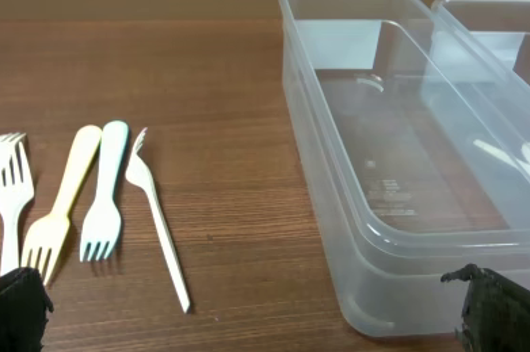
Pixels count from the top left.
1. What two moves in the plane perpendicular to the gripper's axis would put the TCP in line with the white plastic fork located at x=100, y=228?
106 mm left / 117 mm down.
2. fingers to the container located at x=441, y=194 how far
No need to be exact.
290 mm.
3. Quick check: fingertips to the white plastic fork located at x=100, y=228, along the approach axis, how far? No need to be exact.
169 mm.
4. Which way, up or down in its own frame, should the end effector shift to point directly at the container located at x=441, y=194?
Down.
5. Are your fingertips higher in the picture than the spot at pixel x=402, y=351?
Yes.
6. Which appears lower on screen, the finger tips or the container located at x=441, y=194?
The finger tips.
